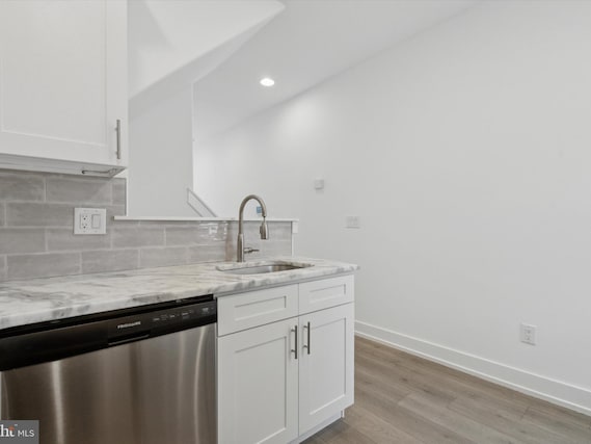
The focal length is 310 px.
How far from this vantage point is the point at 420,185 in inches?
105

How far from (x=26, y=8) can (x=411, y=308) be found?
115 inches

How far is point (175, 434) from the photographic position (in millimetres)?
1134

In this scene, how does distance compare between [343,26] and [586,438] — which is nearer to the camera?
[586,438]

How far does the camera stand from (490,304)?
7.33 feet

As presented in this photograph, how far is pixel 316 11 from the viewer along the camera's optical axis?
2.39m

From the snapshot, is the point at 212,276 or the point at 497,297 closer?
the point at 212,276

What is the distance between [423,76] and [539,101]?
0.93 meters

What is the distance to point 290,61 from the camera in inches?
124

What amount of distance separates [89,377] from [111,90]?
104cm

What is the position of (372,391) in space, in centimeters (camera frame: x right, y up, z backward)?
(51, -112, -208)

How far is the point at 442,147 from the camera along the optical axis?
2.51 metres

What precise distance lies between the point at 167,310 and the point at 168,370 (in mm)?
213

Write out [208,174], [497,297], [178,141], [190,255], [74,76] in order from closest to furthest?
[74,76] → [190,255] → [497,297] → [178,141] → [208,174]

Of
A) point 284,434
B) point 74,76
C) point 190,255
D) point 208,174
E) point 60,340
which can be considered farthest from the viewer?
point 208,174

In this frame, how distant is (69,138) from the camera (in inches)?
46.7

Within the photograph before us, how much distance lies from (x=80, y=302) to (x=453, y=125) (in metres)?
2.60

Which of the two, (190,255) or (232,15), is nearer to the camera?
(190,255)

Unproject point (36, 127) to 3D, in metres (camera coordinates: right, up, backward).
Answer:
(-0.91, 0.33, -1.12)

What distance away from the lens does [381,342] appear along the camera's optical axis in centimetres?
292

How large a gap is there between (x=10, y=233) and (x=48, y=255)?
0.51 feet

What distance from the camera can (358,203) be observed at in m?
3.16

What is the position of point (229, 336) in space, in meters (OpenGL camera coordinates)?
(-0.26, -0.46, -1.26)
